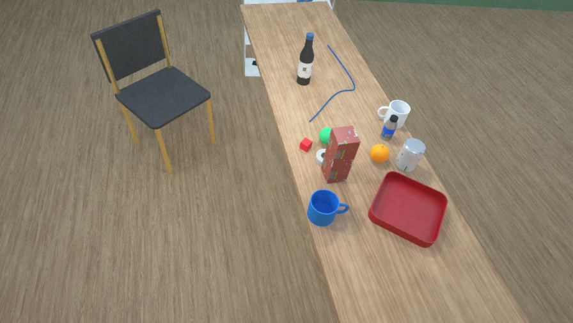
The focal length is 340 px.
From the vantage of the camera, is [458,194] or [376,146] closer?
[376,146]

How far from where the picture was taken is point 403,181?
120.6cm

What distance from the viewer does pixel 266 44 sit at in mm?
1679

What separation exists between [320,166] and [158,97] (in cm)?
130.3

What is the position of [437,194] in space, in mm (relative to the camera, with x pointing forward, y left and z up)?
(1166, -521, -113)

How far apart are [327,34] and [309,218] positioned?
3.634ft

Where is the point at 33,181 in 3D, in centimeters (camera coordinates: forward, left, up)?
(216.0, 161.4, -12.9)

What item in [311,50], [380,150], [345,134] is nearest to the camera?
[345,134]

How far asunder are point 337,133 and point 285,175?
1.333 meters

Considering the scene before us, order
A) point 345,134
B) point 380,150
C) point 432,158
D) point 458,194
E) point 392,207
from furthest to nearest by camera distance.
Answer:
point 432,158 → point 458,194 → point 380,150 → point 392,207 → point 345,134

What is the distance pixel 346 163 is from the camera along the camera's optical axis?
1.105m

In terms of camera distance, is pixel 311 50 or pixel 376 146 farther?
pixel 311 50

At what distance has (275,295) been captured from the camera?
1.848 m

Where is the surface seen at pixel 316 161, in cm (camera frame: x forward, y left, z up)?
(123.4, -11.1, -0.1)

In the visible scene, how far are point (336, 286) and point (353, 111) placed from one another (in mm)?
744

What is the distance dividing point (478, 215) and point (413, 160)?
1.441m

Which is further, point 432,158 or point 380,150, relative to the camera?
point 432,158

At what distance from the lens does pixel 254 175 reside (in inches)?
91.99

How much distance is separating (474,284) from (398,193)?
1.140ft

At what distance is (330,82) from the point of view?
1531mm

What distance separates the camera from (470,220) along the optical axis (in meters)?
2.254

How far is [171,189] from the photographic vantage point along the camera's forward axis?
221.0cm

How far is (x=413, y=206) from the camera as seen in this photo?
1.148m
